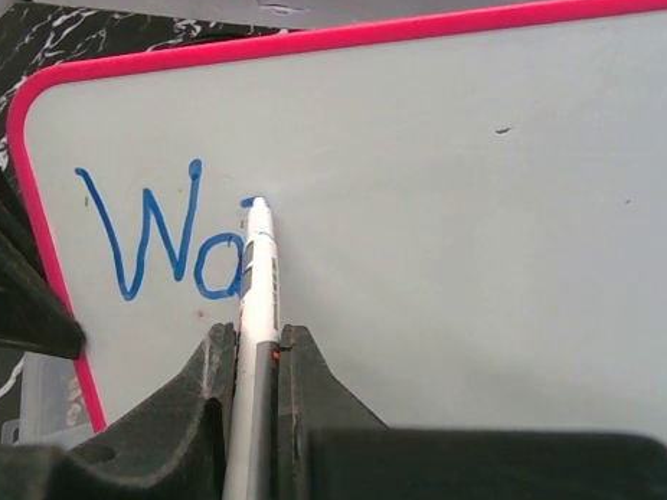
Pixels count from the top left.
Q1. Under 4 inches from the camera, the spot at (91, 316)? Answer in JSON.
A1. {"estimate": false}

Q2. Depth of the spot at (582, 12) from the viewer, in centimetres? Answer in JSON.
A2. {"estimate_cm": 17.1}

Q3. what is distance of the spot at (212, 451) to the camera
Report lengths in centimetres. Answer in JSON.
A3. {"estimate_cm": 8.7}

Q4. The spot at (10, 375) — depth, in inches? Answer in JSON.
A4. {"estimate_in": 16.9}

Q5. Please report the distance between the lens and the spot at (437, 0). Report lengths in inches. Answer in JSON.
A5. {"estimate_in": 22.4}

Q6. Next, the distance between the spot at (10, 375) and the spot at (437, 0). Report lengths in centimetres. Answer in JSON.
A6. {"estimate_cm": 47.0}

